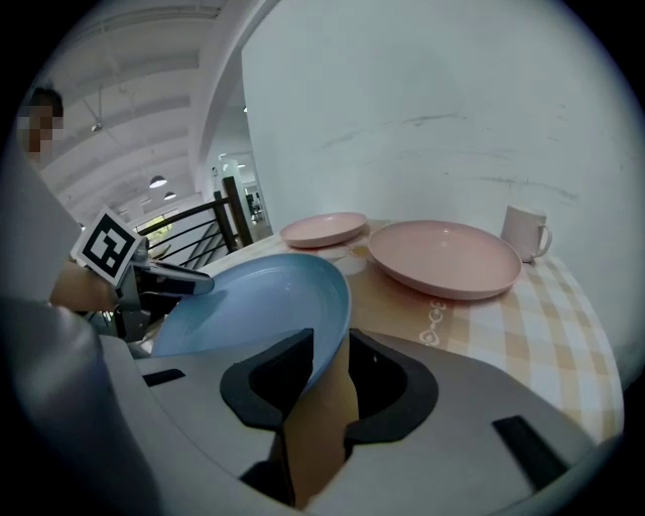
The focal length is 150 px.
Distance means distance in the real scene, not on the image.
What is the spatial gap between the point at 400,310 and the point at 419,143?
1.352ft

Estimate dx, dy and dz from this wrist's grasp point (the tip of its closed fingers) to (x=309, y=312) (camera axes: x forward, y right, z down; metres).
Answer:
(0.052, -0.013, 0.009)

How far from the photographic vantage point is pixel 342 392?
0.092 m

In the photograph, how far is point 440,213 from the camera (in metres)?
0.343

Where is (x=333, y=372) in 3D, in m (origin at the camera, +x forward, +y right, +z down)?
(0.111, 0.004, 0.100)

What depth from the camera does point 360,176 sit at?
18.22 inches

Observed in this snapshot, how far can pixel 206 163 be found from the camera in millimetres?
2766

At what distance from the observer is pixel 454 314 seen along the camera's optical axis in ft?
0.426

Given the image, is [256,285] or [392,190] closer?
[256,285]

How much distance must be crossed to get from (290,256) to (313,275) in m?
0.056

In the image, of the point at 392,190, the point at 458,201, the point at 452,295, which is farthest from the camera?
the point at 392,190

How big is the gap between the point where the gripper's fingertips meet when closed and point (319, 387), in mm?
52

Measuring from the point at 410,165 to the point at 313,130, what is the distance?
1.311 feet

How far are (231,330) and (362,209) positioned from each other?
0.496 meters

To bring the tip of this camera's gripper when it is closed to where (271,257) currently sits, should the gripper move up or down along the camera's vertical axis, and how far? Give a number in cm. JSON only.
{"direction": "up", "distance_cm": 5.0}

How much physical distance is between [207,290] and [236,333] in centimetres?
9.1

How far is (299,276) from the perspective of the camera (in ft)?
0.685

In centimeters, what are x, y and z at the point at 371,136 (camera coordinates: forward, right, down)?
(37.7, 13.0, -35.7)

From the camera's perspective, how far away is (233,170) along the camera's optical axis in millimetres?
3415

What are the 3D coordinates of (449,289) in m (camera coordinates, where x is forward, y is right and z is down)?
(0.125, 0.121, 0.034)

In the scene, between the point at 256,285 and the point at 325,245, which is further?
the point at 325,245

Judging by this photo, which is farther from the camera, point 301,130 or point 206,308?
point 301,130

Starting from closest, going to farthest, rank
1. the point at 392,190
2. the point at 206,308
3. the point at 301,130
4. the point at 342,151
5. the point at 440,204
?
the point at 206,308
the point at 440,204
the point at 392,190
the point at 342,151
the point at 301,130

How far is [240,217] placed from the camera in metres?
1.873

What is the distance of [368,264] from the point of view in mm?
253

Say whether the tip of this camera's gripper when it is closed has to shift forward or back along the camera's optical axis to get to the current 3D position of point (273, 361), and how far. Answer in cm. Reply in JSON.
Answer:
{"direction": "back", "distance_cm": 4.5}

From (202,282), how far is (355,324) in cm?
21.8
